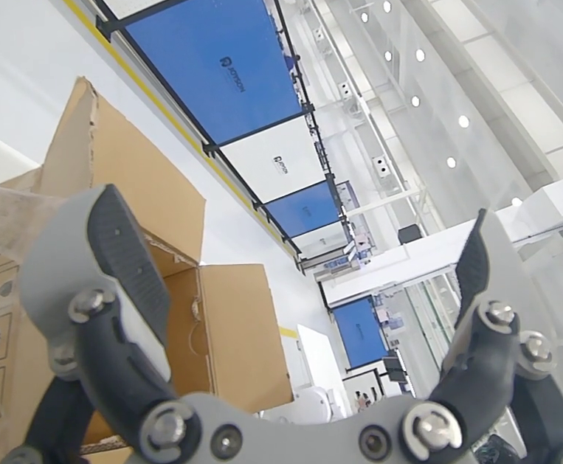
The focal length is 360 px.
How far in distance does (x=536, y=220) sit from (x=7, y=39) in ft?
20.710

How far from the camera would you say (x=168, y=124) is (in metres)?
2.883

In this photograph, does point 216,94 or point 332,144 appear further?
point 332,144

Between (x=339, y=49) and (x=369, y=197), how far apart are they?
346.0 cm

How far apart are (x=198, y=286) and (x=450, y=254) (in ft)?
21.185

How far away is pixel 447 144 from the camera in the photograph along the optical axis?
24.051 ft

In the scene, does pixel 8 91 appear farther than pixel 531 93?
No

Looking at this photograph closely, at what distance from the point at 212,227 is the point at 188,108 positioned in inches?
42.66

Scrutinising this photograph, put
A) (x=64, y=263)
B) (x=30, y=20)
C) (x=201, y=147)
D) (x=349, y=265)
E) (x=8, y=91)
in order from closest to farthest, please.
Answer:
(x=64, y=263), (x=8, y=91), (x=30, y=20), (x=201, y=147), (x=349, y=265)

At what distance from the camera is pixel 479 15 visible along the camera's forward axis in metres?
5.556

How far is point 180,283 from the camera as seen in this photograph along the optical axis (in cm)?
59.5

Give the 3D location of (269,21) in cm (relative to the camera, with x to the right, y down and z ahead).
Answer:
(-9.4, -158.6, 249.3)

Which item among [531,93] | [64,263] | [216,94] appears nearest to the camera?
[64,263]

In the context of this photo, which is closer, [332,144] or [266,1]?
[266,1]

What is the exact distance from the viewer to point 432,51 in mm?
6330

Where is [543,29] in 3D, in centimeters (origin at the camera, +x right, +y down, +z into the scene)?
(400.2, -308.5, 473.1)

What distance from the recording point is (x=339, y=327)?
23.332 feet

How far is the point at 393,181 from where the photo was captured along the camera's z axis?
7647mm

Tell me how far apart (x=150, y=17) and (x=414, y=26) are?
20.466 feet

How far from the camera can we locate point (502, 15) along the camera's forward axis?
207.94 inches

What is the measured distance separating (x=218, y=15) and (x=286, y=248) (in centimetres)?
419.8

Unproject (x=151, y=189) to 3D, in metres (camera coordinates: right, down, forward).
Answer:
(-0.178, -0.058, 0.489)

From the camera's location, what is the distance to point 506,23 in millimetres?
5287
